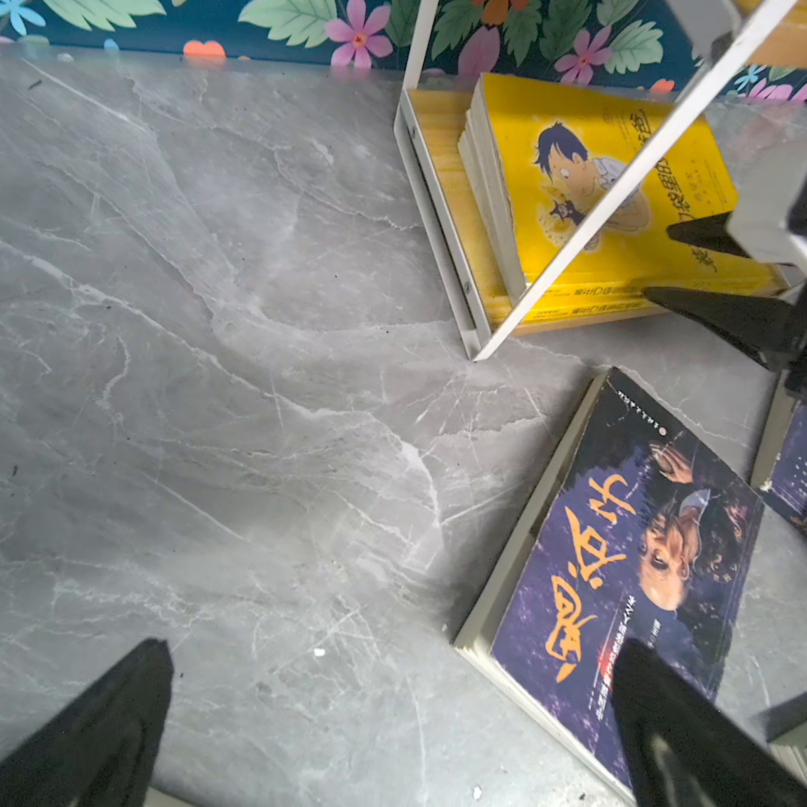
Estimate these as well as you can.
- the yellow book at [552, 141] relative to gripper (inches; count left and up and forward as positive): -4.4, +4.0, +11.3
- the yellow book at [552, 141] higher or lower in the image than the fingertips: higher
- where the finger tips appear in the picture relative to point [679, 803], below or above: above
